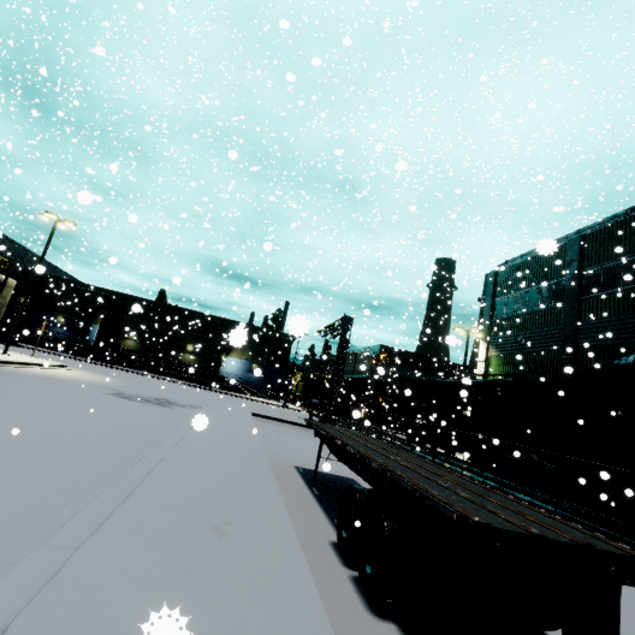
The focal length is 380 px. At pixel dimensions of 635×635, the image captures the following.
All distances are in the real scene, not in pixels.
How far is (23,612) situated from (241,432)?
41.4 ft

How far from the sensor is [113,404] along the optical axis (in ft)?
52.5

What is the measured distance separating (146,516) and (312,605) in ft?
7.98

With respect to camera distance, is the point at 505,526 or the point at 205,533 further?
the point at 205,533

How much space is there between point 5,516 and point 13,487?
1064 mm

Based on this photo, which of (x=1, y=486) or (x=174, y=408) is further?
(x=174, y=408)

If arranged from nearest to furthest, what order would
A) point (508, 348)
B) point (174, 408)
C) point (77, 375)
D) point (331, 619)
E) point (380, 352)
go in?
point (331, 619) → point (174, 408) → point (77, 375) → point (508, 348) → point (380, 352)

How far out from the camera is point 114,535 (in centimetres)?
427

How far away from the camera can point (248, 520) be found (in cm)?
587

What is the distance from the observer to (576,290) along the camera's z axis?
77.8ft

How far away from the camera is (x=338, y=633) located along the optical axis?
4491mm

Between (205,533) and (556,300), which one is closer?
(205,533)

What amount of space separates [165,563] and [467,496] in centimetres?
401

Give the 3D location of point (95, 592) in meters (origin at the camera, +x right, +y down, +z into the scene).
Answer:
(-1.89, 2.32, 3.24)

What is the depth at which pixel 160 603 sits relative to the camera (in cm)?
333

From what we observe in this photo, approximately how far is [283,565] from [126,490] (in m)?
2.64

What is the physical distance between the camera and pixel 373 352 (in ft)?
189

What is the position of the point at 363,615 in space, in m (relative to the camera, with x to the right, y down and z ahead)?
(0.55, 3.71, 5.04)

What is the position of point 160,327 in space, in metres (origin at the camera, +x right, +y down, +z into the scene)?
(-21.74, 1.41, 51.66)

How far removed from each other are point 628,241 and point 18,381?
3053 centimetres

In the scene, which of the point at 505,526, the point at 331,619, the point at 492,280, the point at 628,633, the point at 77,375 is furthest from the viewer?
the point at 492,280

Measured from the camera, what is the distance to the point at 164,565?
12.9ft

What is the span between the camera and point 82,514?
4.52m
